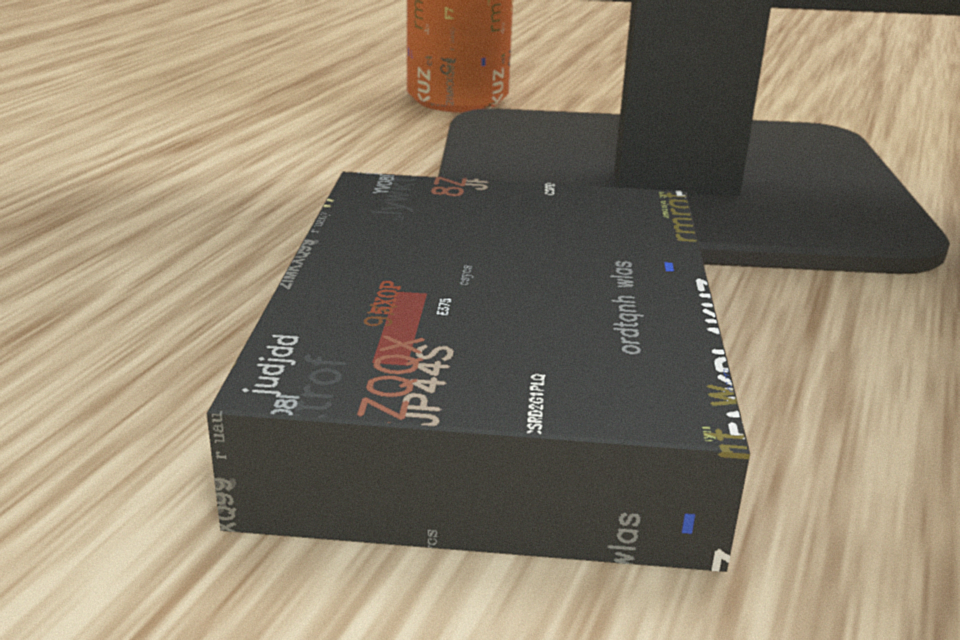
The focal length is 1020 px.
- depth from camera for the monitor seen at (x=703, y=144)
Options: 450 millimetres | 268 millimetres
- 450 millimetres
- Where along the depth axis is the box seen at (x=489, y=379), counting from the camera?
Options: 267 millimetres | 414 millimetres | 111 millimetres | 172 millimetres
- 267 millimetres
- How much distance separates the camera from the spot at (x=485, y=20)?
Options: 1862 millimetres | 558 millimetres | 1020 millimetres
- 558 millimetres
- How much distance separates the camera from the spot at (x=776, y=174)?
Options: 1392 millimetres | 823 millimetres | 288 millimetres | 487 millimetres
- 487 millimetres
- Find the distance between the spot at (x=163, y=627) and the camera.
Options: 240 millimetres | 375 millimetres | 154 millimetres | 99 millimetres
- 240 millimetres
